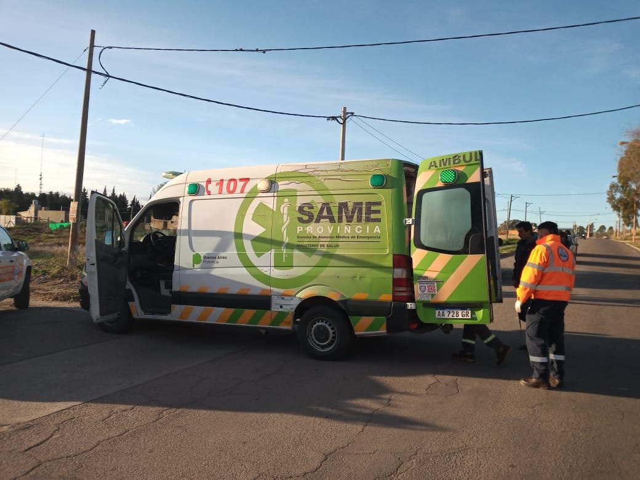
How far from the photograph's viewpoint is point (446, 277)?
6145 millimetres

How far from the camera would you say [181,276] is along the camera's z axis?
761cm

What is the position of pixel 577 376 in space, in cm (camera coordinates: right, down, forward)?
(307, 162, 612)

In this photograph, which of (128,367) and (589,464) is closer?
(589,464)

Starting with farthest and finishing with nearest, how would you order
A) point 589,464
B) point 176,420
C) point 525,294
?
point 525,294, point 176,420, point 589,464

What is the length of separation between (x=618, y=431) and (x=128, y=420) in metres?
4.29

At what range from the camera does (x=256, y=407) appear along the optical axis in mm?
4973

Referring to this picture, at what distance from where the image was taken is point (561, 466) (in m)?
3.73

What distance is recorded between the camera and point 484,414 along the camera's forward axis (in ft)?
15.8

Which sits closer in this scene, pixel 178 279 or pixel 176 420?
pixel 176 420

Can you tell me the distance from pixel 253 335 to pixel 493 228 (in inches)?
169

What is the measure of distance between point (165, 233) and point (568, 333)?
7.13m

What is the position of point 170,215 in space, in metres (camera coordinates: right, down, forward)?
(-2.34, -0.38, 8.04)

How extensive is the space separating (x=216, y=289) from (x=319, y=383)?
92.3 inches

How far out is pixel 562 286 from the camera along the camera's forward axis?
5566 mm

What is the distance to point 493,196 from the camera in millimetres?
6730

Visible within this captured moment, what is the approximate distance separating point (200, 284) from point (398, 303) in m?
2.94

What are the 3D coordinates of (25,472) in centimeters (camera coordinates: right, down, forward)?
(-206, 162, 359)

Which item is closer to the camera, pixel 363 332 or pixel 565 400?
pixel 565 400

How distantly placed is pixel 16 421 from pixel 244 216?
3.69m

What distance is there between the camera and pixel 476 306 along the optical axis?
238 inches

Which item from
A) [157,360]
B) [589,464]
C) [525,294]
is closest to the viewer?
[589,464]

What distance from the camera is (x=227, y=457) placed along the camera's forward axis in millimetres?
3854
